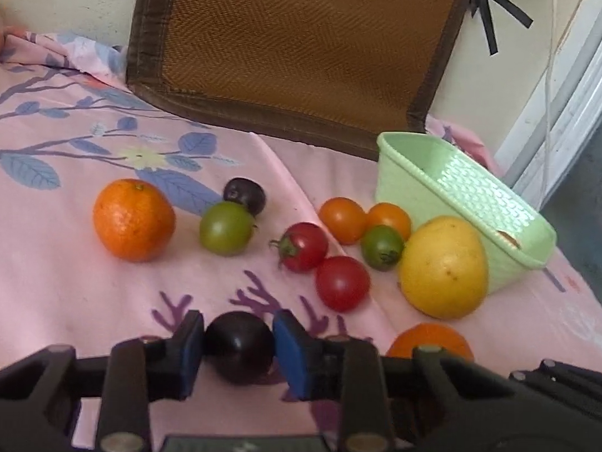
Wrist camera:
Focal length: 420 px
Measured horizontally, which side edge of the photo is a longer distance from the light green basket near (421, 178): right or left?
Left
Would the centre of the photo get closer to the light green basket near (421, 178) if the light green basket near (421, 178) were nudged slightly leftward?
Yes
